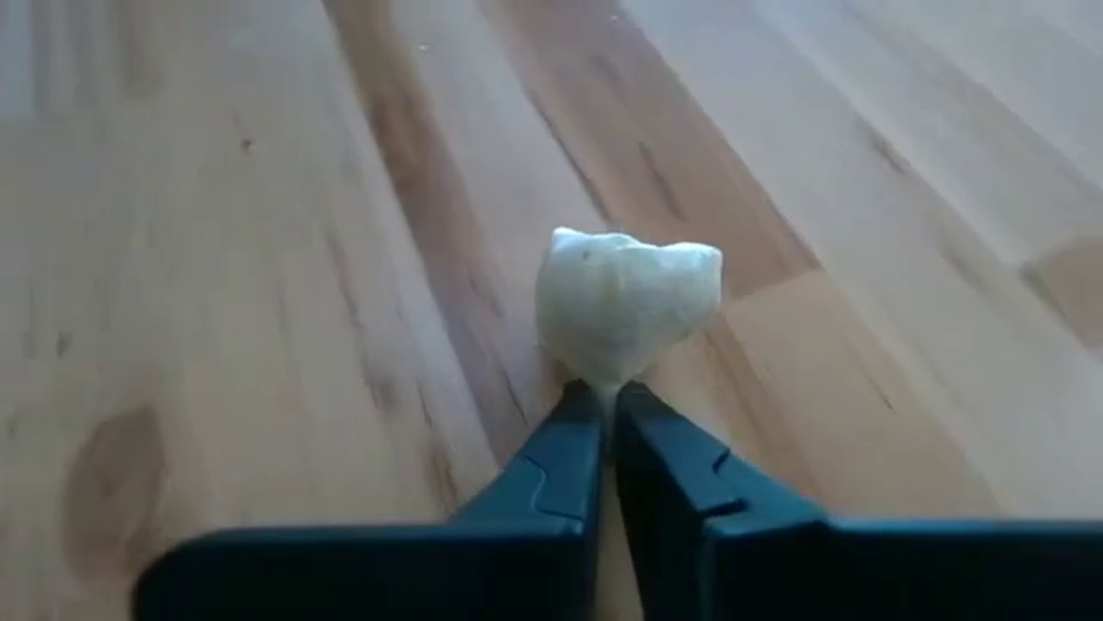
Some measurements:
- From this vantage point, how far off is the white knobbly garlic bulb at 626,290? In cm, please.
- About 9.6 centimetres.
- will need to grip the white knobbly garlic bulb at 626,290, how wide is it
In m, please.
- Probably around 0.029 metres.
